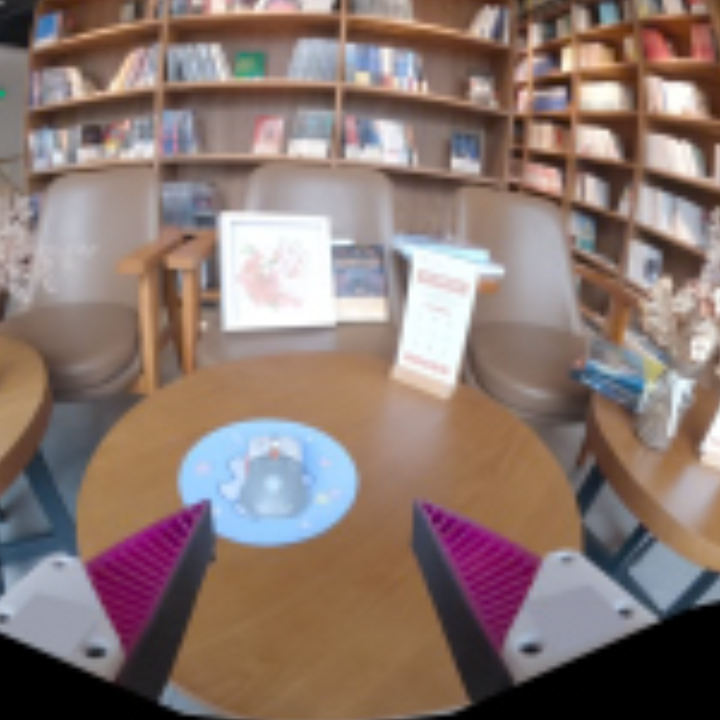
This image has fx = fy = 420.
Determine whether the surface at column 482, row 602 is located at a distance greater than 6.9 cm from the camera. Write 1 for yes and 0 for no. 1
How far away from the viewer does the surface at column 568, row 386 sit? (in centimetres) 92.9 cm.
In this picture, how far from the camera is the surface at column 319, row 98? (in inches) 73.4 in.
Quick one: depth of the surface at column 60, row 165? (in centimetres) 162.6 cm.
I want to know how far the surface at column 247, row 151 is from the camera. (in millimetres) 1998 mm.
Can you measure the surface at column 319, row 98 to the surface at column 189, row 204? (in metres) 0.869 m.
